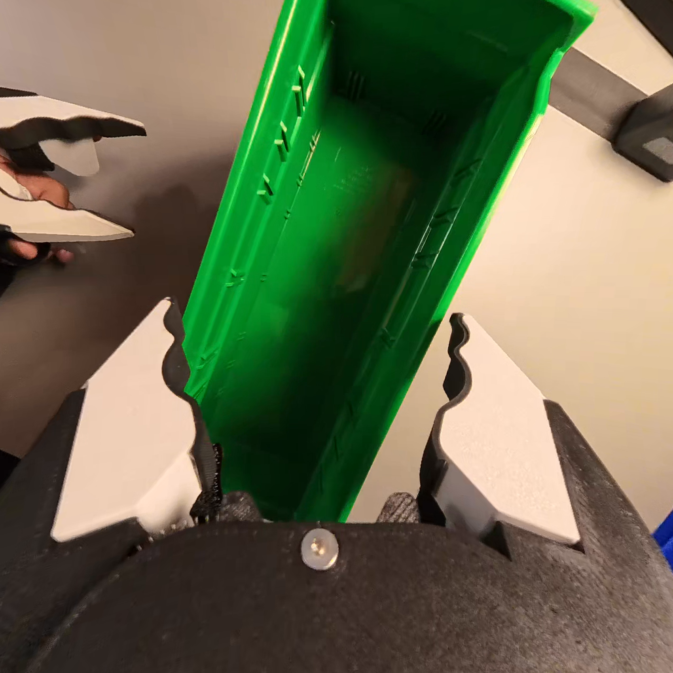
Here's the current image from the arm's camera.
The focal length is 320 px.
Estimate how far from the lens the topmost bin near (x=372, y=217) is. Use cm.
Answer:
21.7
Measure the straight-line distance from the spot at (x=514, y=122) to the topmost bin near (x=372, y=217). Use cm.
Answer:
9.6
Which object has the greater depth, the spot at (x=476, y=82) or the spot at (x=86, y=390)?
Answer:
spot at (x=476, y=82)
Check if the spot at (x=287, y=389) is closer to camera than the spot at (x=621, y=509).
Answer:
No
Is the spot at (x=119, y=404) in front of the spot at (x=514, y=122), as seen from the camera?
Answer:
Yes
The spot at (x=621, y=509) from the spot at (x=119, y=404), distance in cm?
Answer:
11.0
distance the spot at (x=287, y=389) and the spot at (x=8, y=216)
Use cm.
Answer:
20.7
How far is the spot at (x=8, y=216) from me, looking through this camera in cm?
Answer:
18.4
